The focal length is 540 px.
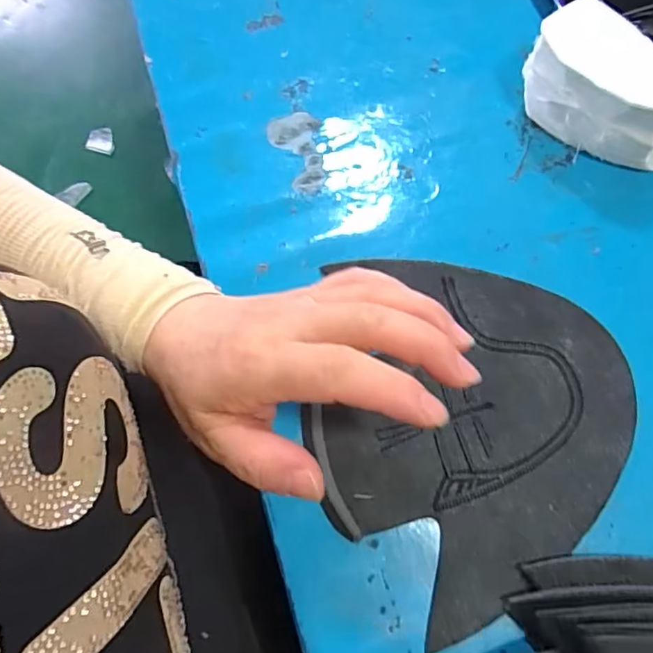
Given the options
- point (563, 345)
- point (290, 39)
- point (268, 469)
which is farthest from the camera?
point (290, 39)

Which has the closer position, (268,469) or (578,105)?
(268,469)

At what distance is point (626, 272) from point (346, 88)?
23.1 cm

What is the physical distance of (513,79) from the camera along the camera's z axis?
36.8cm

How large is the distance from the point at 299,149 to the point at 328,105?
0.041 metres

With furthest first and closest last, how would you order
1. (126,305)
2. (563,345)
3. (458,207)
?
(458,207)
(563,345)
(126,305)

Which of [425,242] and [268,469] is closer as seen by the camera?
[268,469]

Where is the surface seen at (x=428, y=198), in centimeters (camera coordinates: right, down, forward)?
(7.0, -8.7, 35.0)

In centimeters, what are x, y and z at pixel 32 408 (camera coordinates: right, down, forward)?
(-9.7, 2.7, 19.3)

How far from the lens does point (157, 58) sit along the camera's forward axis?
0.389 m

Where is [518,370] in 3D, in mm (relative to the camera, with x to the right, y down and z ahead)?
(116, 26, 312)

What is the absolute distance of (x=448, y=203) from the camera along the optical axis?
1.143 ft

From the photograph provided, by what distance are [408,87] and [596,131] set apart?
0.134m

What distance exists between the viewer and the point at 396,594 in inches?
11.25

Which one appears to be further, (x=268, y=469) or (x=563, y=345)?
(x=563, y=345)

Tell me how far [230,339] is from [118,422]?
53 millimetres

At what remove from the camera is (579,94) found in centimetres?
31.4

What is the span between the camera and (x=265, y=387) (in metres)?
0.215

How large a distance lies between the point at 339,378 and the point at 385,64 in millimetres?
280

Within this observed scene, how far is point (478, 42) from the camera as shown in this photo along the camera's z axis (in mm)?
387

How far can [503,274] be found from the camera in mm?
331

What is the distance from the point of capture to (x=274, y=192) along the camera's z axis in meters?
0.355
